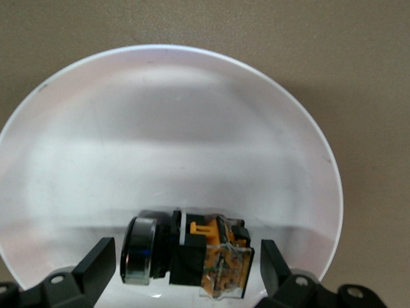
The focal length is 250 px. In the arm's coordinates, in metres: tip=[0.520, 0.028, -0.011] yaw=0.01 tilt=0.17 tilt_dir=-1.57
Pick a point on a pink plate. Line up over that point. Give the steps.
Pink plate: pixel (167, 128)
Going straight down, the gripper lands at: (190, 245)
Error right in the image ≈ -0.009 m
Error up in the image ≈ 0.080 m
Image right, in the arm's axes = (cos(yaw), sin(yaw)) = (cos(0.01), sin(0.01)) = (1.000, 0.010)
Image up, in the arm's axes = (-sin(yaw), cos(yaw)) = (-0.010, 1.000)
Move = error right · image right + error up · image up = -0.009 · (1.000, 0.010) + 0.080 · (-0.010, 1.000) = (-0.010, 0.080) m
Target = tip + move = (0.520, 0.028) + (-0.010, 0.080) = (0.510, 0.108) m
Distance to move = √((-0.010)² + 0.080²) = 0.081 m
Lined up before moving (within 0.02 m)? 0.081 ≥ 0.02, so no
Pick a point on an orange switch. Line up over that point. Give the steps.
Orange switch: pixel (192, 253)
Going straight down, the gripper lands at: (190, 245)
Error right in the image ≈ 0.003 m
Error up in the image ≈ 0.021 m, after correcting for the viewing angle (in raw pixels, the point is below the landing spot)
Image right, in the arm's axes = (cos(yaw), sin(yaw)) = (cos(0.01), sin(0.01)) = (1.000, 0.010)
Image up, in the arm's axes = (-sin(yaw), cos(yaw)) = (-0.010, 1.000)
Move = error right · image right + error up · image up = 0.003 · (1.000, 0.010) + 0.021 · (-0.010, 1.000) = (0.003, 0.021) m
Target = tip + move = (0.520, 0.028) + (0.003, 0.021) = (0.523, 0.049) m
Distance to move = √(0.003² + 0.021²) = 0.021 m
Lined up before moving (within 0.02 m)? 0.021 ≥ 0.02, so no
